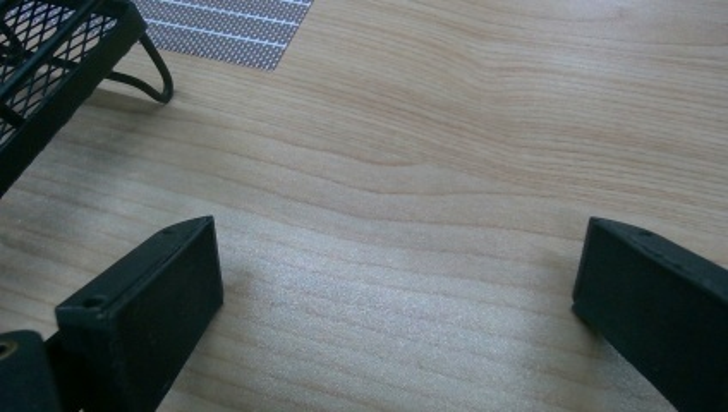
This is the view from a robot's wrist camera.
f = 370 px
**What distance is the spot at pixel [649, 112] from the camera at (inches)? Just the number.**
4.9

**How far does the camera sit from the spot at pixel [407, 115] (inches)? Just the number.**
4.9

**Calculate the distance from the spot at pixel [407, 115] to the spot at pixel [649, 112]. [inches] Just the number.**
3.2

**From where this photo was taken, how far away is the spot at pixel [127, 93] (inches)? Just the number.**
5.1

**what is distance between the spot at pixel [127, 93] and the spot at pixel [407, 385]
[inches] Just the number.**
5.1

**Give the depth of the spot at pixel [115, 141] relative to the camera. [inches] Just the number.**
4.7

